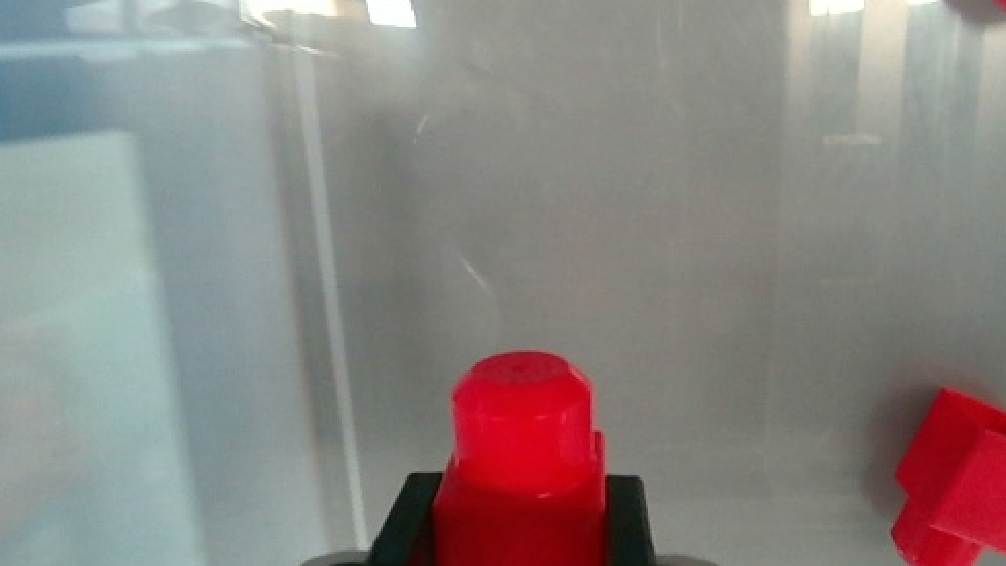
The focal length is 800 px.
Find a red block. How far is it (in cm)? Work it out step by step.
Location: (519, 521)
Opposite edges: (435, 520), (605, 517)
Size in pixels = √((605 − 435)² + (520 − 517)²) = 170 px
True size ≈ 3.0 cm
Distance from the camera = focal length × true size / size in pixels = 800 × 3.0 / 170 = 14.1 cm
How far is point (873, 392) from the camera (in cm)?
27.1
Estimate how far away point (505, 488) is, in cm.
14.0
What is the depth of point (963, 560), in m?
0.254
